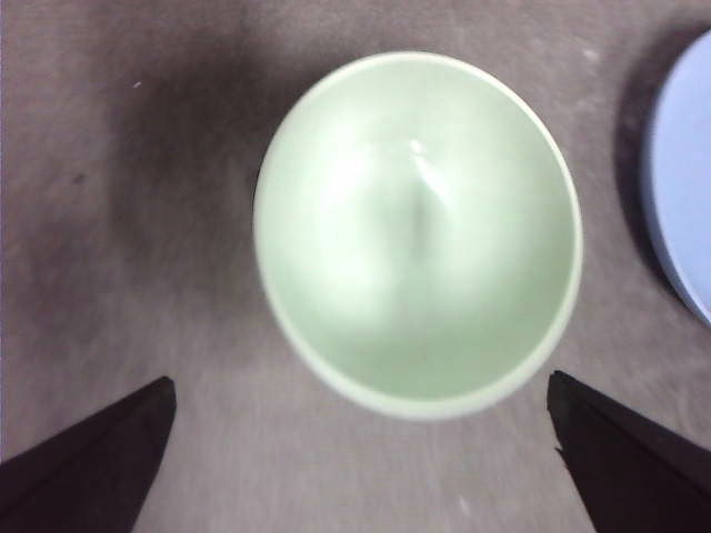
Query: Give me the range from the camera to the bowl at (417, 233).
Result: 25.1 cm
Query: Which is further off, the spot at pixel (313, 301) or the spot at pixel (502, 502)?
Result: the spot at pixel (502, 502)
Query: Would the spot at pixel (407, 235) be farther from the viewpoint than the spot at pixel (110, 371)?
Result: yes
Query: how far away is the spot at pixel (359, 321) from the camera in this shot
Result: 22.8 cm
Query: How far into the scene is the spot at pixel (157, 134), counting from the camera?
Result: 22.3 cm
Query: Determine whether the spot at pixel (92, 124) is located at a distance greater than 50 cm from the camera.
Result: no
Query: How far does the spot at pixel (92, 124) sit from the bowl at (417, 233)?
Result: 15.3 cm
